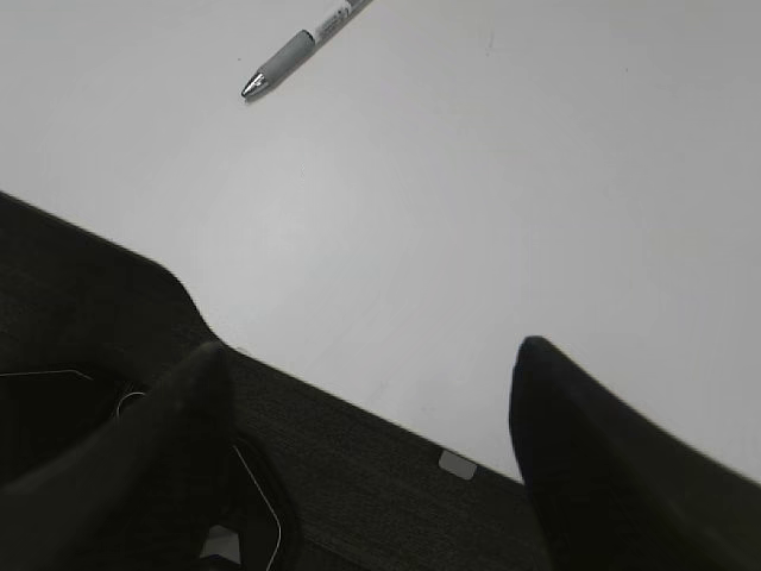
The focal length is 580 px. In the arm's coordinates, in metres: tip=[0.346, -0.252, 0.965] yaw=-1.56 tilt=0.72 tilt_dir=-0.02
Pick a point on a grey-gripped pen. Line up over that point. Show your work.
Grey-gripped pen: at (293, 52)
Spot straight below the gripper: (361, 418)
Offset right in the picture ≈ -0.039 m
Offset up in the picture ≈ 0.204 m
Picture right, in the arm's axes = (cos(yaw), sin(yaw)) = (cos(-1.56), sin(-1.56)) = (0.011, -1.000)
Picture up, in the arm's axes = (-sin(yaw), cos(yaw)) = (1.000, 0.011)
Move = offset right · picture right + offset up · picture up = -0.039 · (0.011, -1.000) + 0.204 · (1.000, 0.011) = (0.204, 0.041) m
Goal = tip + move = (0.346, -0.252) + (0.204, 0.041) = (0.550, -0.211) m
Distance to move = √(0.204² + 0.041²) = 0.208 m
Lined up before the move (within 0.02 m)? 0.208 ≥ 0.02, so no
